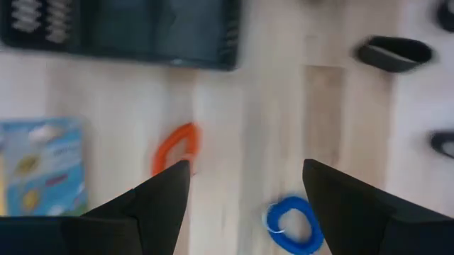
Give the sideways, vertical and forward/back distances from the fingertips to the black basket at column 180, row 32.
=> Left 5.2 centimetres, up 6.7 centimetres, forward 11.7 centimetres.
